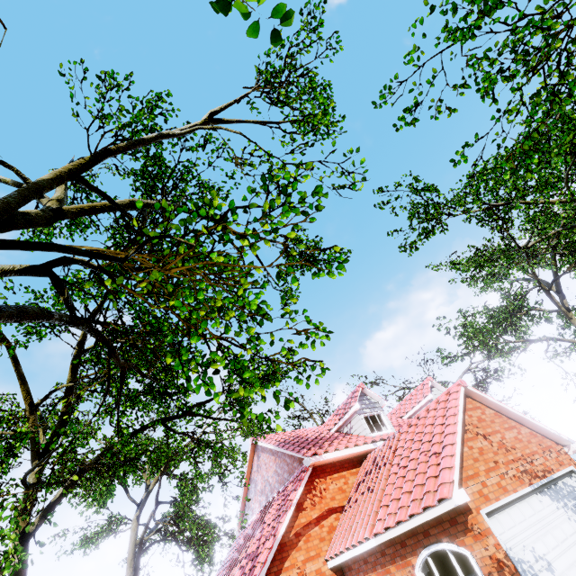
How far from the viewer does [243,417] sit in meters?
4.53

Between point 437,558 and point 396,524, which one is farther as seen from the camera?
point 437,558

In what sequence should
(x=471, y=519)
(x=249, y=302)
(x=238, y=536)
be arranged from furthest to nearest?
(x=238, y=536)
(x=471, y=519)
(x=249, y=302)

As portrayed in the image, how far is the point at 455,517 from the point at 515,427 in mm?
4649

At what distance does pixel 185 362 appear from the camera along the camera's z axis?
428 cm

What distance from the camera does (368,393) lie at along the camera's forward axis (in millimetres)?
16328

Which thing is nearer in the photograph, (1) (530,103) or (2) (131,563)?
(1) (530,103)

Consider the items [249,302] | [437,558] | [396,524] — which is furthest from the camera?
[437,558]

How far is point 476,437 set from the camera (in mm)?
8516

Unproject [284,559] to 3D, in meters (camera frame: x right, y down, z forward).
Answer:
(-0.10, 8.94, 9.48)

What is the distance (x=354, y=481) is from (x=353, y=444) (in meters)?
1.40

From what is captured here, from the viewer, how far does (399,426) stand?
16.4 meters

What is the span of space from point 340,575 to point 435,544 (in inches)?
183

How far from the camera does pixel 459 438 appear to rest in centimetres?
782

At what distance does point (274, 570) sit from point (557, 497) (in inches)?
340

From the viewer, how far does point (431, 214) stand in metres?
17.0

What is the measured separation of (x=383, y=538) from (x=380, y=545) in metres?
1.07

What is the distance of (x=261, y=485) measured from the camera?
16.0 metres

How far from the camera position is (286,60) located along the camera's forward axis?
8773mm

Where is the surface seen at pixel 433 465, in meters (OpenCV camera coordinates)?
(3.90, 4.76, 7.72)

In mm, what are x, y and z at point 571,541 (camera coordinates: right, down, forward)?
(7059, 6299, 7160)

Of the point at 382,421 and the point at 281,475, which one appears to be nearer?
the point at 281,475

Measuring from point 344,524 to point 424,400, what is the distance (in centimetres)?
1032
